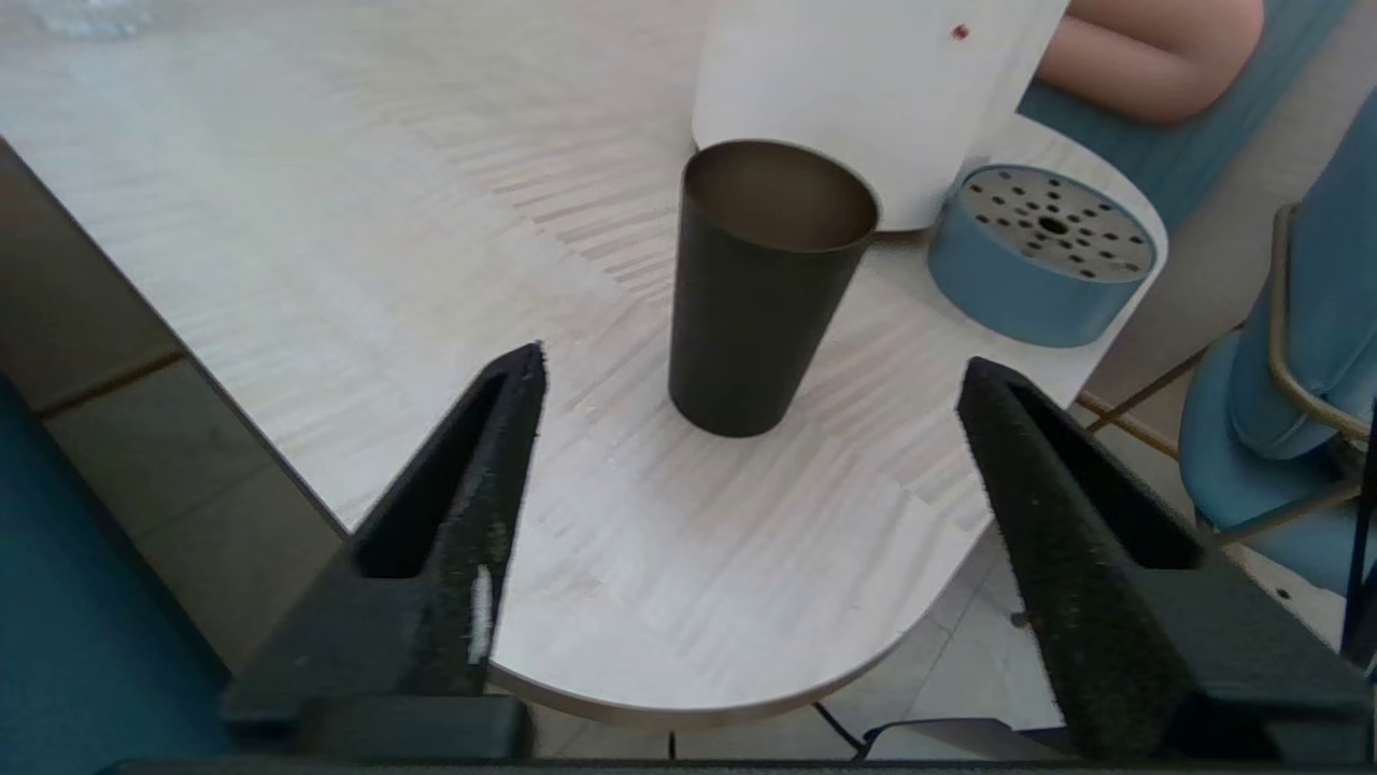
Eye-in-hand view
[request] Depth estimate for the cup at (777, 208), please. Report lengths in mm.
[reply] 308 mm
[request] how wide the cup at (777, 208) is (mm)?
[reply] 68 mm
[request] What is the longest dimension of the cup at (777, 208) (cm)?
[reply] 12.9 cm
